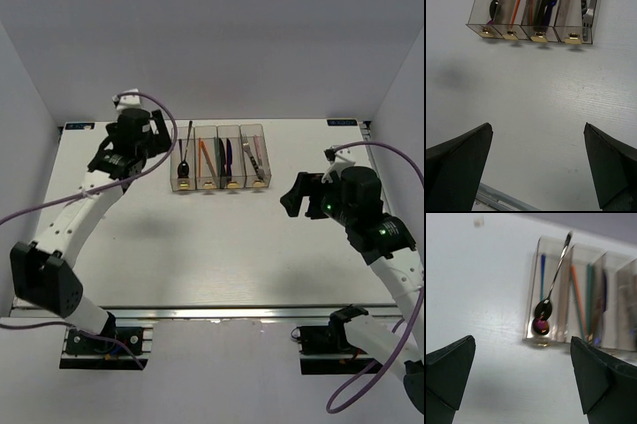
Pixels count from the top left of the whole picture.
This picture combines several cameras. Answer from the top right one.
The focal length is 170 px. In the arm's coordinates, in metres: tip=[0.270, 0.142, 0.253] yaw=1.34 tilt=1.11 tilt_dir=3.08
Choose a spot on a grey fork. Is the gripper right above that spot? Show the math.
Grey fork: pixel (589, 12)
Going straight down, the gripper lands at: (577, 136)
Offset right in the image ≈ 0.039 m
Offset up in the image ≈ 0.283 m
Image right, in the arm's axes = (cos(yaw), sin(yaw)) = (cos(1.34), sin(1.34)) = (0.229, 0.973)
Image up, in the arm's axes = (-sin(yaw), cos(yaw)) = (-0.973, 0.229)
Move = offset right * image right + offset up * image up = 0.039 * (0.229, 0.973) + 0.283 * (-0.973, 0.229) = (-0.266, 0.103) m
Target = tip + move = (0.270, 0.142) + (-0.266, 0.103) = (0.004, 0.245) m
Length of the move = sqrt((-0.266)^2 + 0.103^2) = 0.285 m
Lined up (within 0.02 m)? 0.285 >= 0.02, so no
